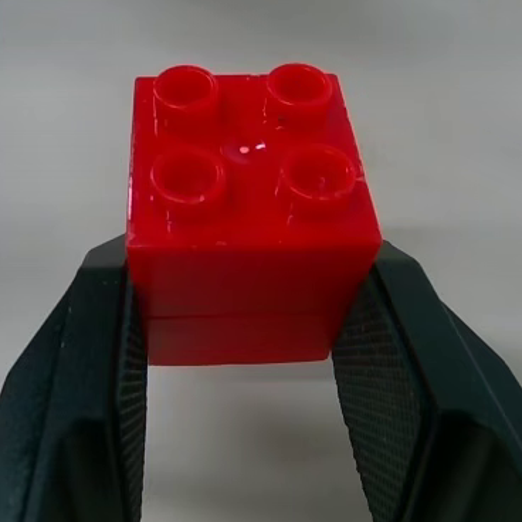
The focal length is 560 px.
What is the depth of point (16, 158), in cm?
16.1
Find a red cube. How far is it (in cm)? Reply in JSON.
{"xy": [254, 239], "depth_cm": 6.9}
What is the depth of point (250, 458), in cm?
8.2
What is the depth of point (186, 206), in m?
0.068
